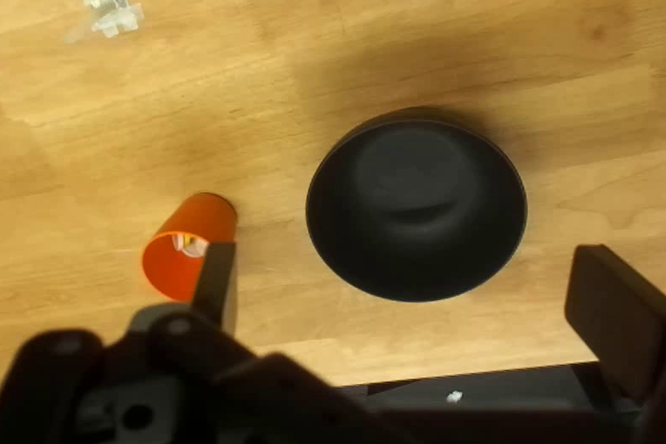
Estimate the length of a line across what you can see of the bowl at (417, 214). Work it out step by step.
Physical span ≈ 17.1 cm
Edges: (326, 154), (505, 264)
Span in the image = sqrt((505 - 326)^2 + (264 - 154)^2) = 210 px
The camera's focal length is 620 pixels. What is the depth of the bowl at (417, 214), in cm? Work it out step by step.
Distance from the camera = focal length * physical span / span in the image = 620 * 17.1 / 210 = 50.5 cm
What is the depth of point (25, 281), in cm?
68.1
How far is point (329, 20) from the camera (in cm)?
48.9
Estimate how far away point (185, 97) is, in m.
0.542
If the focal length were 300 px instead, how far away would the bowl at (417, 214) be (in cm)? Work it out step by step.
Distance from the camera = focal length * physical span / span in the image = 300 * 17.1 / 210 = 24.4 cm
